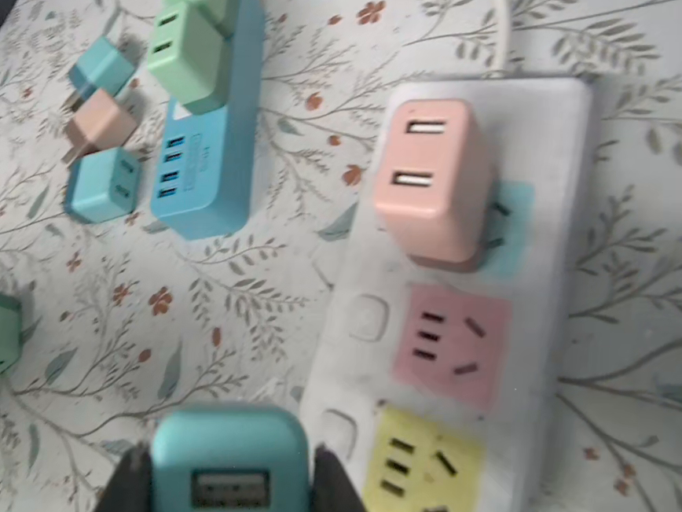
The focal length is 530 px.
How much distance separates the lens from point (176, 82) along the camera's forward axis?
0.27m

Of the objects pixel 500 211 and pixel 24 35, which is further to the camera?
pixel 24 35

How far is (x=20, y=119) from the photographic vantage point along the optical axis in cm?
44.8

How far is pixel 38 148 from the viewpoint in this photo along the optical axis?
16.31 inches

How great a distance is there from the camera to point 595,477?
0.20 meters

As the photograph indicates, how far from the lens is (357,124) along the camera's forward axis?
11.19 inches

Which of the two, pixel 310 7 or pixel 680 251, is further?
pixel 310 7

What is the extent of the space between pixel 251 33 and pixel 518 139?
185 mm

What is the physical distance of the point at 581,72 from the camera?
0.24m

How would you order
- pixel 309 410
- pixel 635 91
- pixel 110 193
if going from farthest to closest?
pixel 110 193 → pixel 635 91 → pixel 309 410

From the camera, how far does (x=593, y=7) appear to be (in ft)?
0.83

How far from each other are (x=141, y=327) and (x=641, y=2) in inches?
11.27

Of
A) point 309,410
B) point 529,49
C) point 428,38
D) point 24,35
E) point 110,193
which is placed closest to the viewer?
point 309,410

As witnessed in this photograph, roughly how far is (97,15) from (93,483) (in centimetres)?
38.7

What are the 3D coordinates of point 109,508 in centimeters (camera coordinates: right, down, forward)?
(-3.4, 3.4, 7.7)

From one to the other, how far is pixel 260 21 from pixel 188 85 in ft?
0.32

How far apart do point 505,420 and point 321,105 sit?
0.18 metres

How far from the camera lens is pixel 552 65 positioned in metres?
0.25

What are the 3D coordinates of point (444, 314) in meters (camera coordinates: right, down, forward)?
(0.034, 0.018, 0.204)

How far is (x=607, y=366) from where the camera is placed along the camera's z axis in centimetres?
20.9

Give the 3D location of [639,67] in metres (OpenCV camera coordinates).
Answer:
(0.118, -0.074, 0.236)

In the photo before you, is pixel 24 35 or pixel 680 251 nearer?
pixel 680 251
